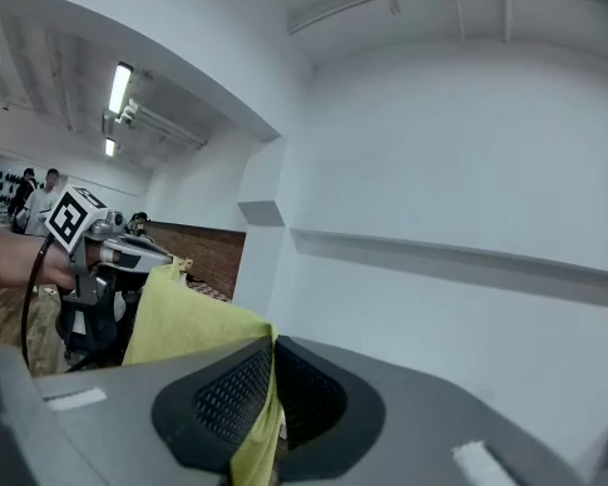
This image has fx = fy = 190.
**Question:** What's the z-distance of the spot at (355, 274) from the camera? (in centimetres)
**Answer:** about 116.1cm

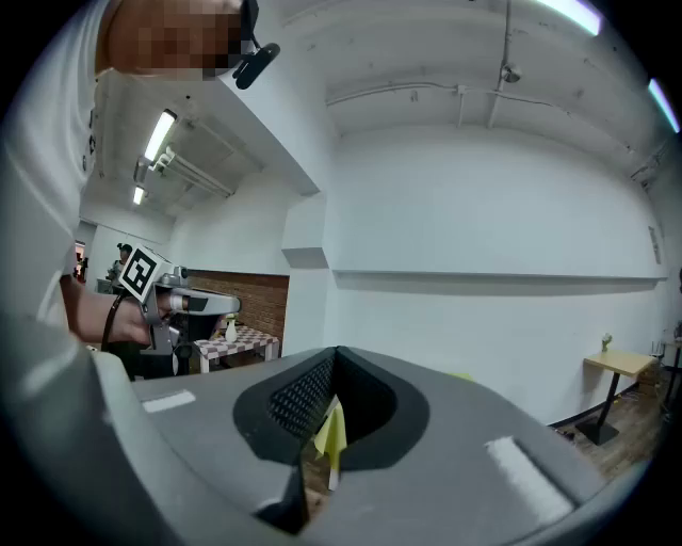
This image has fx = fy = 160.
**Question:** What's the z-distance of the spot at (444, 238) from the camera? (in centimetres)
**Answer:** about 103.9cm

